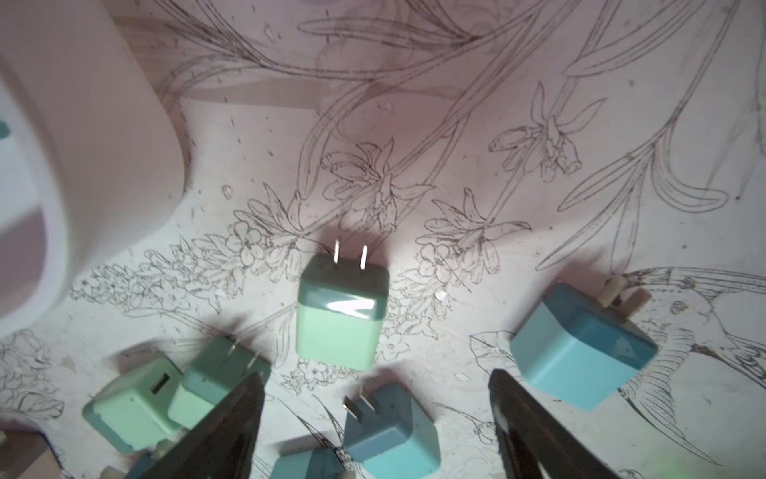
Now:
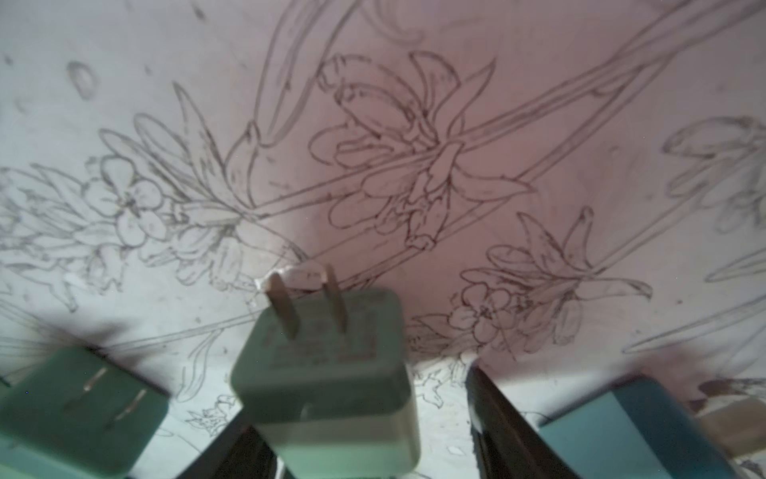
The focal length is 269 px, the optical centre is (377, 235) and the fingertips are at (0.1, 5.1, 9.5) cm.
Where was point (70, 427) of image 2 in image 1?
[227, 373]
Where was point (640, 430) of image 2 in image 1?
[553, 315]
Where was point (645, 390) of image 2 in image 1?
[557, 291]
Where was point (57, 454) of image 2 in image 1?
[224, 386]
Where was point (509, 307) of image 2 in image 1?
[451, 255]
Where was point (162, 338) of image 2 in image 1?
[264, 320]
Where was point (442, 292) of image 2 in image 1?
[409, 254]
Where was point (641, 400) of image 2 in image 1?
[554, 298]
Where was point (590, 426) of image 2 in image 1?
[532, 325]
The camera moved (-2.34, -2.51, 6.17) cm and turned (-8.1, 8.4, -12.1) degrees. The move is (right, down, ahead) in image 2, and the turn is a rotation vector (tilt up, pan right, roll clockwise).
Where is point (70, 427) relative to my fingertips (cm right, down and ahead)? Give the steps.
Match in image 1: (227, 373)
Lens distortion: small
With the camera's turn undone = (227, 373) rotated by (8.1, -8.4, 12.1) degrees = (157, 300)
Parallax in y = 300 − 427 = -127 px
Pixels from centre = 300 − 235 = 65 px
Depth = (focal length × move down − pixels from centre × move ahead) / parallax = (269 × (-2.51) − 65 × 6.17) / (-127) = (-675.19 − 401.05) / (-127) = -1076.24 / (-127) = 8.5 cm
Right of the camera ≈ -9.7 cm
Down from the camera ≈ 5.7 cm
From the fingertips = (right, down, depth) − fingertips = (-9.7, 5.7, 8.5) − (0.1, 5.1, 9.5) = (-9.8, 0.6, -1.0) cm
Would the fingertips close on that exact spot? no
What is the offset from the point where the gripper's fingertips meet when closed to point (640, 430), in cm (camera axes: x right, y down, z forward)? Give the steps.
Match in image 1: (553, 315)
Lens distortion: small
With the camera's turn undone = (553, 315) rotated by (8.1, -8.4, 12.1) degrees = (482, 298)
Parallax in x = 482 − 640 = -158 px
Pixels from centre = 482 − 377 = 105 px
Depth = (focal length × move right − pixels from centre × move ahead) / parallax = (269 × (-2.34) − 105 × 6.17) / (-158) = (-629.46 − 647.85) / (-158) = -1277.31 / (-158) = 8.1 cm
Right of the camera ≈ 7.9 cm
Down from the camera ≈ 5.5 cm
From the fingertips = (right, down, depth) − fingertips = (7.9, 5.5, 8.1) − (0.1, 5.1, 9.5) = (7.8, 0.4, -1.4) cm
Would the fingertips close on that exact spot? no
